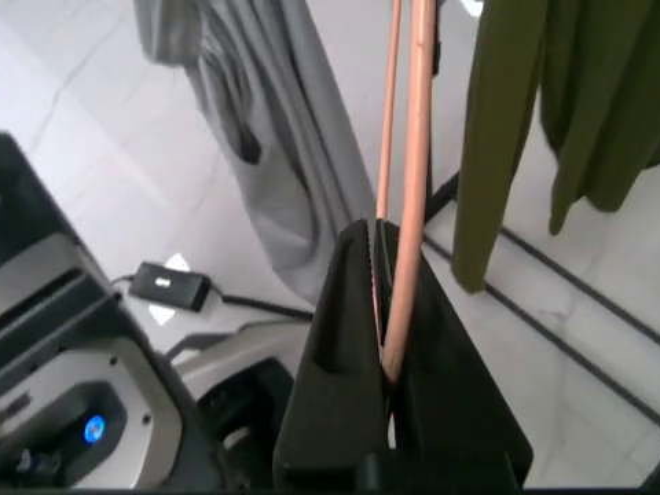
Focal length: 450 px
Judging from the image, how far is the point at (457, 80) from the point at (21, 96)? [meters] Roughly is fine. Digits only. -> 1.7
Camera-to-point at (21, 96) range? [meters] Roughly is fine. Digits only. -> 1.8
If you measured straight from the point at (154, 235) to the point at (618, 437) with a ruler, what would you get? [meters] Roughly is fine. Digits only. -> 1.3
How far off is the point at (579, 321) from whoever took this picture? [meters] Roughly is fine. Digits only. -> 1.0
Hey, which is nearer the camera, the point at (457, 80) or the point at (618, 437)? -> point at (618, 437)
